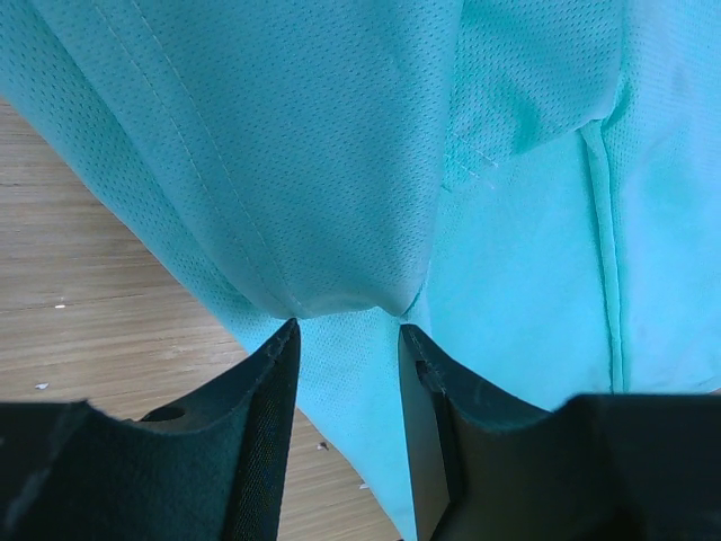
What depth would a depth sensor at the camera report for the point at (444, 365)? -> 101 millimetres from the camera.
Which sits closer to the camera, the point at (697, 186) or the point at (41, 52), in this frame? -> That would be the point at (41, 52).
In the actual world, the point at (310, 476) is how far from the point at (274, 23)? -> About 242 millimetres, straight-line.
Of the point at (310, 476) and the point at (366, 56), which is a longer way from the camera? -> My answer is the point at (310, 476).
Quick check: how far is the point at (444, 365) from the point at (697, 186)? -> My estimate is 169 millimetres.
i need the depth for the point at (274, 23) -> Around 98 millimetres.
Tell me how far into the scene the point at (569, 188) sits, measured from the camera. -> Somewhere near 175 millimetres.
